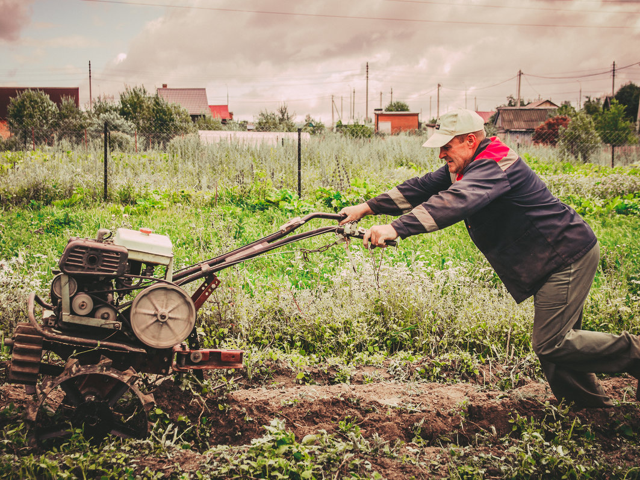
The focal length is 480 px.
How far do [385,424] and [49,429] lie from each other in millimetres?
2148

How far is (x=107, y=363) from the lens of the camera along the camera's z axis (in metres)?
2.94

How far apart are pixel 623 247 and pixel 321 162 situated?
7625mm

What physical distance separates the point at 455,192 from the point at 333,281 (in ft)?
8.71

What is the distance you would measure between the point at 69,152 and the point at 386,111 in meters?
54.7

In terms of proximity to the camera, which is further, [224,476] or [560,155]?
[560,155]

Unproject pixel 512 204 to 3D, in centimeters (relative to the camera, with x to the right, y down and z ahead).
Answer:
(126, -23, 314)

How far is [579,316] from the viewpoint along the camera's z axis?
3306 millimetres

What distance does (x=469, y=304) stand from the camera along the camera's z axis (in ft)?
16.4

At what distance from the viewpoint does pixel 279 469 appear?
107 inches

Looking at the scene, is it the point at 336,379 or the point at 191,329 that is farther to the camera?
the point at 336,379

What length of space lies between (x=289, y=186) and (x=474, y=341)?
7140mm

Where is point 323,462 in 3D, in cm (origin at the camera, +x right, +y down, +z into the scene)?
(2, 130, 278)

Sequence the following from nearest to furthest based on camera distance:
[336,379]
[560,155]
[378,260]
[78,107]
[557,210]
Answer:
1. [557,210]
2. [336,379]
3. [378,260]
4. [560,155]
5. [78,107]

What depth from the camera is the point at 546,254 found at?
313cm

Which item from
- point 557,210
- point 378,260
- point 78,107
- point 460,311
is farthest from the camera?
point 78,107

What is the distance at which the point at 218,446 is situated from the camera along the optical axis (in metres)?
2.93

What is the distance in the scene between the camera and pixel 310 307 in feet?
15.4

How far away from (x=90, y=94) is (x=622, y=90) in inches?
2243

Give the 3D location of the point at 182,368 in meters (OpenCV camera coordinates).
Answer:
(-0.93, 0.86, 3.20)

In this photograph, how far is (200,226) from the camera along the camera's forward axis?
675cm

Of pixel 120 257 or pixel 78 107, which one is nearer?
pixel 120 257

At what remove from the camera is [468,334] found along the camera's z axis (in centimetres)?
454
